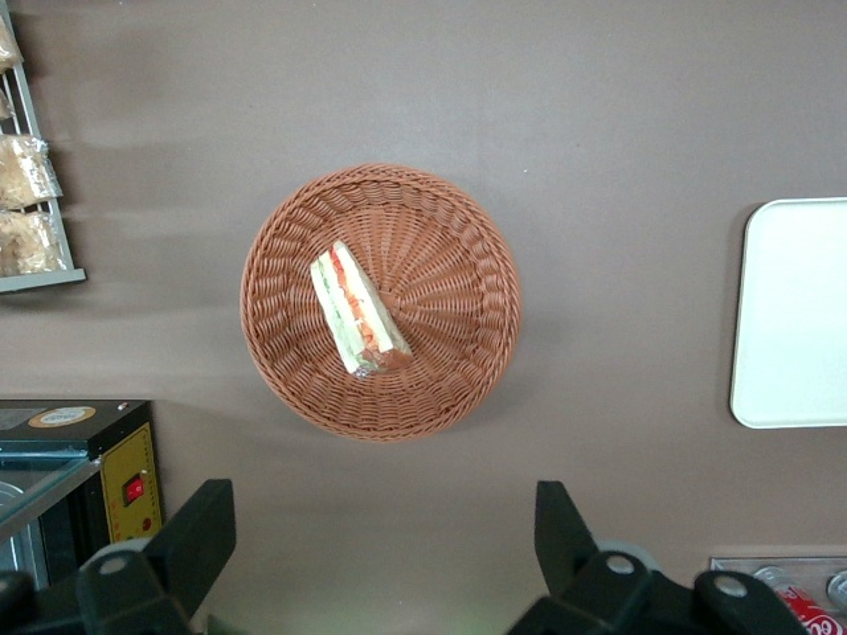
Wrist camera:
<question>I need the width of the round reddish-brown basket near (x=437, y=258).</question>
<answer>About 290 mm.</answer>
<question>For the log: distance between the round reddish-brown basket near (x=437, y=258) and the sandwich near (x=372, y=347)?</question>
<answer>About 144 mm.</answer>
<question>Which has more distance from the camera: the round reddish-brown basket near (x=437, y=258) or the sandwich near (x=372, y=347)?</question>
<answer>The round reddish-brown basket.</answer>
